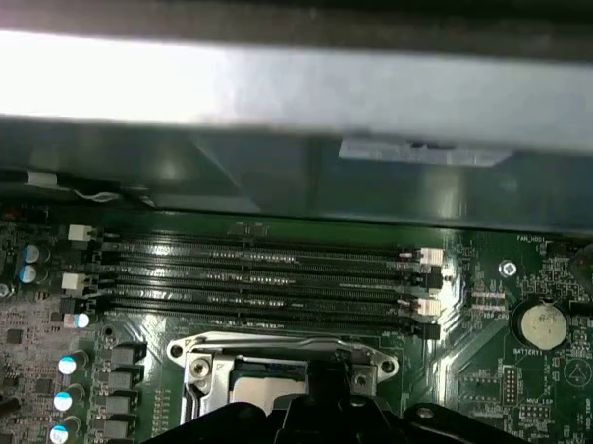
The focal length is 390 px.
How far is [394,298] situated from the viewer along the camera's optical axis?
0.172 metres

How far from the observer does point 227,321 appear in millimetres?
175

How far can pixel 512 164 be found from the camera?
2.87 inches

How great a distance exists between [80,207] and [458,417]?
0.580 feet

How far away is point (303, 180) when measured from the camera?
0.106 metres

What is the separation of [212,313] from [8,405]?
9.8cm

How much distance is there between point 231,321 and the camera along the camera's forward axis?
6.90 inches

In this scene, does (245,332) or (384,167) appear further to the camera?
(245,332)

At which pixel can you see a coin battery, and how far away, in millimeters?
(541, 322), 167 millimeters

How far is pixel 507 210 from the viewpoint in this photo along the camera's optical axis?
4.89 inches

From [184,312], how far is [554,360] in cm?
16.9

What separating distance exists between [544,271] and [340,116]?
18.6cm

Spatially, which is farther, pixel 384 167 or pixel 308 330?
pixel 308 330

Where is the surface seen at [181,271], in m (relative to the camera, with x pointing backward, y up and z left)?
(-0.178, -0.023, 0.053)

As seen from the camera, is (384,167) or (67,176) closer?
(384,167)

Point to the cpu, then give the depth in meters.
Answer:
[266,385], 0.165 meters

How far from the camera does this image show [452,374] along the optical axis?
172mm

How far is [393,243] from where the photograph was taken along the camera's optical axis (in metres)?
0.176

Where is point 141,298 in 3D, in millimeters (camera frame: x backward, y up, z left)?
(-177, -35, 70)
